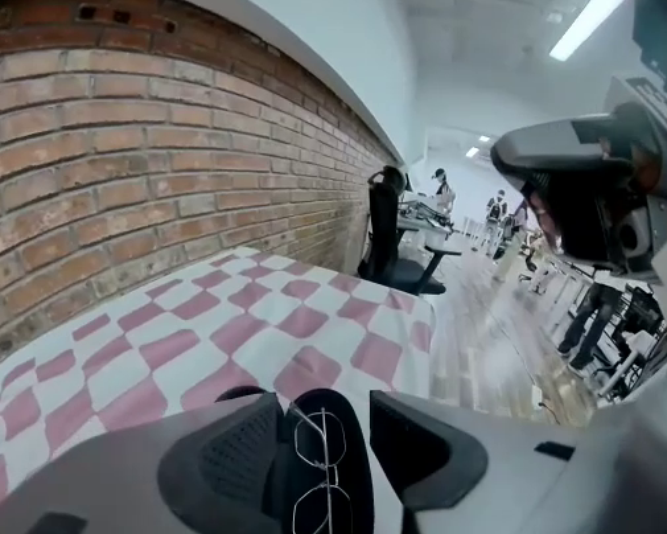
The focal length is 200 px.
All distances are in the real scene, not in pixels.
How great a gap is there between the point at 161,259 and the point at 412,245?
3.745 metres

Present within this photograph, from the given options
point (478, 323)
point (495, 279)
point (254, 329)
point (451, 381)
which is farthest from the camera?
point (495, 279)

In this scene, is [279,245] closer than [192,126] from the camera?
No

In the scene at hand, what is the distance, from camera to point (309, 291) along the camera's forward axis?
1.359 ft

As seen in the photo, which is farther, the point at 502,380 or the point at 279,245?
the point at 502,380

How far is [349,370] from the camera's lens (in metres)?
0.241

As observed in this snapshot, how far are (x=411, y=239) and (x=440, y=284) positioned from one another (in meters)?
2.560

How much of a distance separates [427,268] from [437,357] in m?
0.655

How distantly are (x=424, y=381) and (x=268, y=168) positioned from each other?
0.752 meters

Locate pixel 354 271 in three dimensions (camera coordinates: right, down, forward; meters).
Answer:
(0.219, 0.046, 2.063)

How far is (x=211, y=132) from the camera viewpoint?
0.434 metres

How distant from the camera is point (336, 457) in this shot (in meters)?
0.131

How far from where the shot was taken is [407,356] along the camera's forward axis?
27.6cm

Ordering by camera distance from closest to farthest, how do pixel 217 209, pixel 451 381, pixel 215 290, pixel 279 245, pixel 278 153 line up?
1. pixel 215 290
2. pixel 217 209
3. pixel 278 153
4. pixel 279 245
5. pixel 451 381

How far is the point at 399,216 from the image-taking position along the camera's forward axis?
1863mm

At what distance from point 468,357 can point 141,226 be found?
1.874 metres

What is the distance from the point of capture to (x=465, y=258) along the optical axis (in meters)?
3.733

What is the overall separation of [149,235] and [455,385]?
5.228 ft

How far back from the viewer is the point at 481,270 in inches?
127.08

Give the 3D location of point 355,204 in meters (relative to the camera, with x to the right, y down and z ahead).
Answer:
(0.180, -0.503, 1.583)

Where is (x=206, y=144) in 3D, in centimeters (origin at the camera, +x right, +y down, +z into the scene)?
(-32.1, -32.9, 43.2)

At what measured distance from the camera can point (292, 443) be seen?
5.37 inches

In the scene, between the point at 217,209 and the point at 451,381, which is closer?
the point at 217,209
